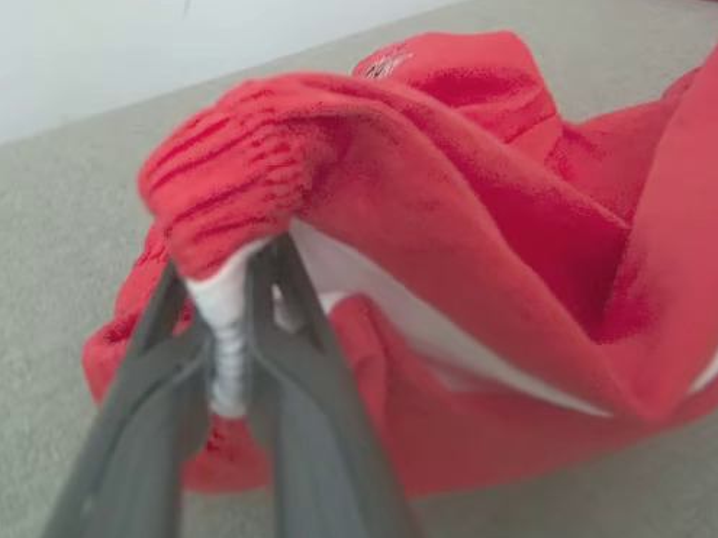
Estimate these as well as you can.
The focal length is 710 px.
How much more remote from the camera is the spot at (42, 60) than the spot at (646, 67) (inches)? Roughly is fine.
Around 4in deeper.
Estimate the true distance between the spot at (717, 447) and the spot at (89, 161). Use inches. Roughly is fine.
About 11in apart.
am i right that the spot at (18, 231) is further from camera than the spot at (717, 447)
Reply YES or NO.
YES.
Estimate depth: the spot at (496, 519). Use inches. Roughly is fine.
Somewhere near 8in.
